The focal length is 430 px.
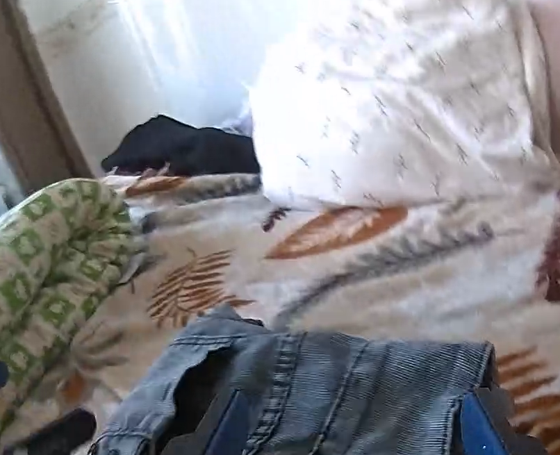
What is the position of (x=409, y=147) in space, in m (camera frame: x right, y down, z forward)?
(0.139, -0.090, 0.449)

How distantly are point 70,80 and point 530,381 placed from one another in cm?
138.1

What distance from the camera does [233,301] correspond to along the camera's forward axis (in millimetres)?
424

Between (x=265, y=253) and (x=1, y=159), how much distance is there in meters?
0.940

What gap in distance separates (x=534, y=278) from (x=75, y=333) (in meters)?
0.502

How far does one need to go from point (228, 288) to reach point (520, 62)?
432mm

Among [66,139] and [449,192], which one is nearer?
[449,192]

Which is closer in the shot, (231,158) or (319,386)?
(319,386)

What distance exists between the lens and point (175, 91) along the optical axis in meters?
1.037

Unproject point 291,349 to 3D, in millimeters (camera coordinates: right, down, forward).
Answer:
(6, 71, 243)

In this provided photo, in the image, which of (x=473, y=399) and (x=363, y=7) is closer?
(x=473, y=399)

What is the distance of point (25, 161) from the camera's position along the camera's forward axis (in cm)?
105.8

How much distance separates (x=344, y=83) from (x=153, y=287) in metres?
0.337

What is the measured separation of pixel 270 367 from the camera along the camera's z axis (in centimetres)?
23.5

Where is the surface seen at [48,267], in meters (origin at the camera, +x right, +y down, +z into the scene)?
(-0.290, 0.040, 0.475)

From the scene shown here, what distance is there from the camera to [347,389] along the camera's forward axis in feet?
0.675

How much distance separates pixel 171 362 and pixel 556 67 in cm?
52.2

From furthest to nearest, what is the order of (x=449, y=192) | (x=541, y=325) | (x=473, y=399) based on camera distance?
(x=449, y=192) > (x=541, y=325) > (x=473, y=399)

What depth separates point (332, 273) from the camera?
0.408 meters

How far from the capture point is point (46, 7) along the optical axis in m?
1.058

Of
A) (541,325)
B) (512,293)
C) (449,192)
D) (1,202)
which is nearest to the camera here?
(541,325)

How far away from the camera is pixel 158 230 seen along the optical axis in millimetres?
650

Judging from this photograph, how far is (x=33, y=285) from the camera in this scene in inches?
17.26
